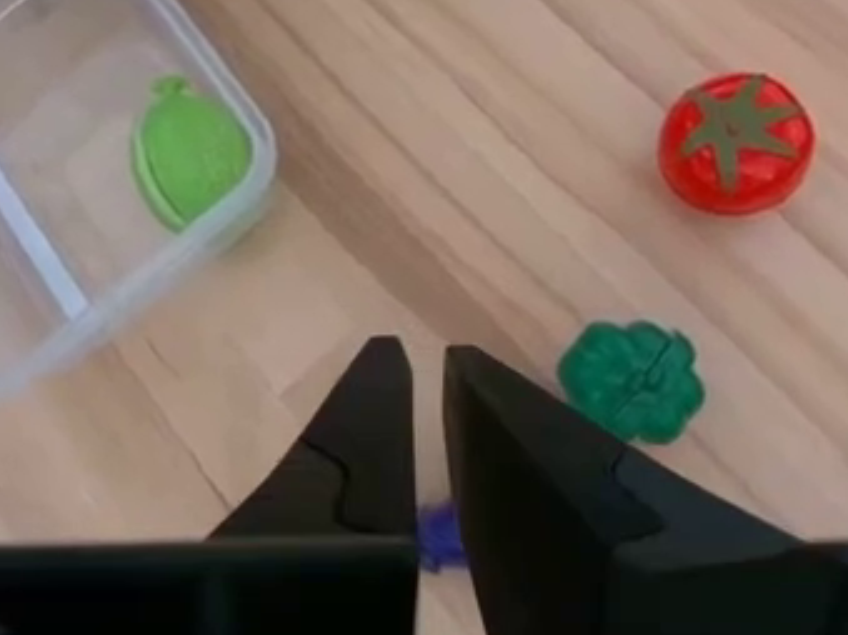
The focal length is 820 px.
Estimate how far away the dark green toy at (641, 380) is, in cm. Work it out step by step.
True size ≈ 4.7 cm
Edge pixels: (575, 338), (693, 413)
Size in the image = √((693 − 575)² + (413 − 338)²) = 140 px
Distance from the camera = focal length × true size / size in the image = 820 × 4.7 / 140 = 27.5 cm
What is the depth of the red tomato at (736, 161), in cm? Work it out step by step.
True size ≈ 5.3 cm
Edge pixels: (736, 73), (736, 213)
Size in the image = 213 − 73 = 140 px
Distance from the camera = focal length × true size / size in the image = 820 × 5.3 / 140 = 31.0 cm
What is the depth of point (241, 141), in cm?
34.8
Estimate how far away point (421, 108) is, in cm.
37.7
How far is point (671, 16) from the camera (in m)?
0.360
